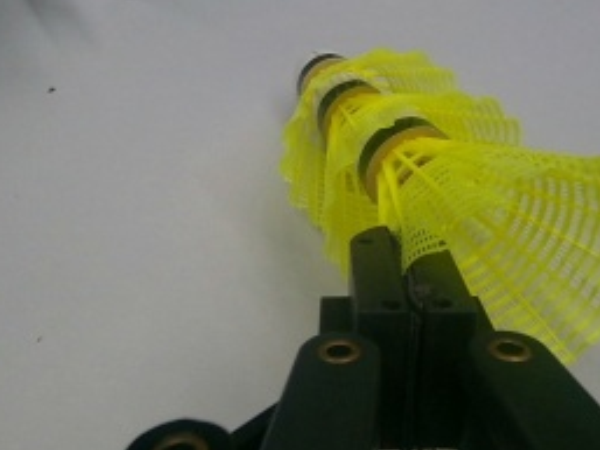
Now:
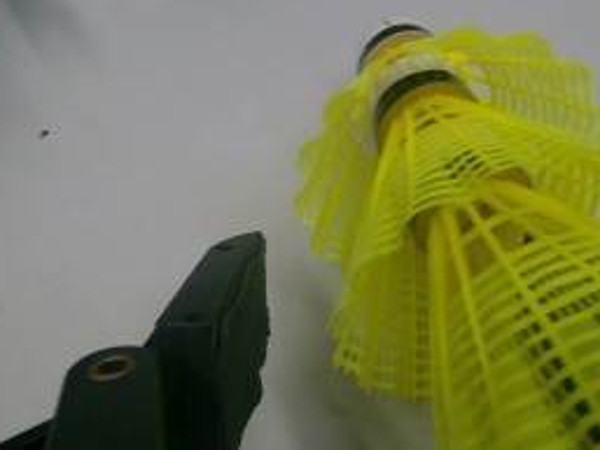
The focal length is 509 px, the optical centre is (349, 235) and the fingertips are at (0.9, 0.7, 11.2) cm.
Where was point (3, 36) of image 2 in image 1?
[17, 21]
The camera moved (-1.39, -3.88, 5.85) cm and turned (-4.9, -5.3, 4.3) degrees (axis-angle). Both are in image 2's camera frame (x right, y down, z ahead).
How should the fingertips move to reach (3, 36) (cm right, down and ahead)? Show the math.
In image 1: (17, 21)
Lens distortion: small
Without the rotation = (17, 21) rotated by (4.9, 5.3, -4.3) degrees = (54, 5)
Disparity in x = 54 - 3 = 51 px
Pixels from centre = 54 - 349 = -295 px
Depth = (focal length · move right - pixels from centre · move ahead) / disparity = (509 · (-1.39) - (-295) · 5.85) / 51 = (-707.51 - (-1725.75)) / 51 = 1018.24 / 51 = 20.0 cm
Right of the camera = (x - centre x) · depth / focal length = (3 - 349) · 20.0 / 509 = -13.6 cm
Down from the camera = (y - centre y) · depth / focal length = (36 - 235) · 20.0 / 509 = -7.8 cm
Offset = (right, down, depth) - fingertips = (-13.6, -7.8, 20.0) - (0.9, 0.7, 11.2) = (-14.5, -8.5, 8.8) cm
Would the fingertips close on that exact spot? no
